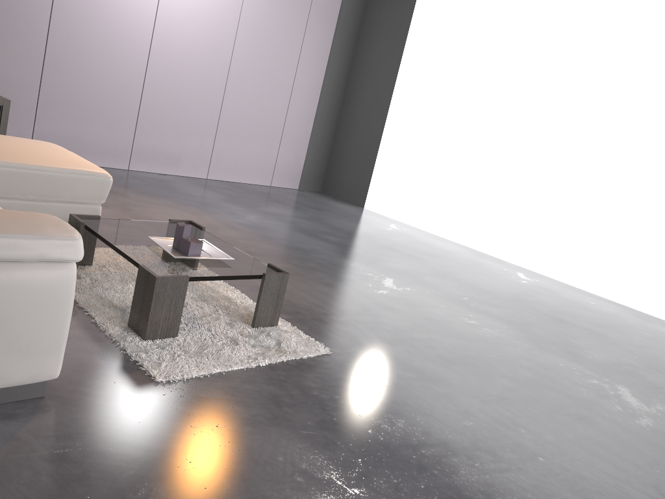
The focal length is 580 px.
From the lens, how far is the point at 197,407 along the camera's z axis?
6.33 feet

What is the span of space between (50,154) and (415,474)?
2.96 meters

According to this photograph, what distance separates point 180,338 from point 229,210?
3087mm

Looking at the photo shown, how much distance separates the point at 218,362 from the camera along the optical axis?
2256 mm

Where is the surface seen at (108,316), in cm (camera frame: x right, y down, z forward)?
(-94, 40, 242)

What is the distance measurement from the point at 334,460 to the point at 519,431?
916mm

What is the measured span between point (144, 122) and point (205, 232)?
3.46 meters

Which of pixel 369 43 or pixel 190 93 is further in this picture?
pixel 369 43

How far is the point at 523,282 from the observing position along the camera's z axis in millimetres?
5390

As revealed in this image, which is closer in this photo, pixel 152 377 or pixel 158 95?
pixel 152 377

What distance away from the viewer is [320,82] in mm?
7743

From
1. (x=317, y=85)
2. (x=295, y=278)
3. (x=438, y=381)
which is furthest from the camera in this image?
(x=317, y=85)

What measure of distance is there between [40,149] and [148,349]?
2091 millimetres

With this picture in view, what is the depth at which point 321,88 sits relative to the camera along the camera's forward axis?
782 cm

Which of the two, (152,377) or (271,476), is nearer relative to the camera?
(271,476)

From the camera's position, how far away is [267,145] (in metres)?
7.42

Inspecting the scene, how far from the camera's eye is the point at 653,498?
2063mm

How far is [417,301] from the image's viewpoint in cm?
386

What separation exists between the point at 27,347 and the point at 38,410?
20 cm

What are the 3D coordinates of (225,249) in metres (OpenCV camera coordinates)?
(-0.54, 0.15, 2.93)

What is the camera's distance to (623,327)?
4.58m

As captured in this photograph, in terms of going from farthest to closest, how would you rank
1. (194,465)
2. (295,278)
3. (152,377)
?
1. (295,278)
2. (152,377)
3. (194,465)

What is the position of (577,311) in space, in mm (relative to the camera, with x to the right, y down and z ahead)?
(2017, 744, 4733)
